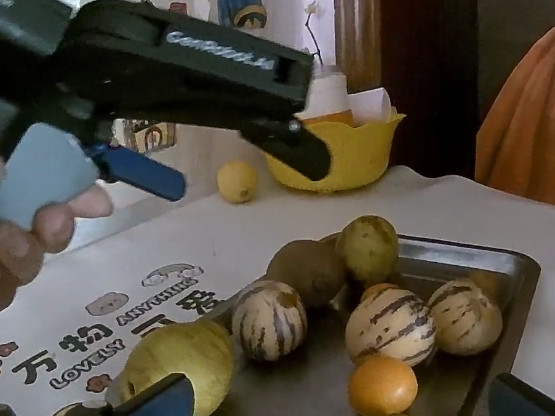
**Using a depth slice that isolates whichever of the small orange near <382, 383> and the yellow fruit near <235, 177> is nearer, would the slice exclude the yellow fruit near <235, 177>?**
yes

**If the image centre were the origin and the x-axis pointed left, would the yellow bowl near <361, 149>'s x value be positive or negative?**
negative

**On a slide of this picture viewed from its printed side, which way from the small orange near <382, 383> is the yellow fruit near <235, 177>, left or right?**
left

**Going left to right through the image, is the small orange near <382, 383> the first of the small orange near <382, 383> and the yellow fruit near <235, 177> you would count?**
no

**Pulled directly away from the camera, would the yellow fruit near <235, 177> lead the way ahead of the small orange near <382, 383>?**
yes

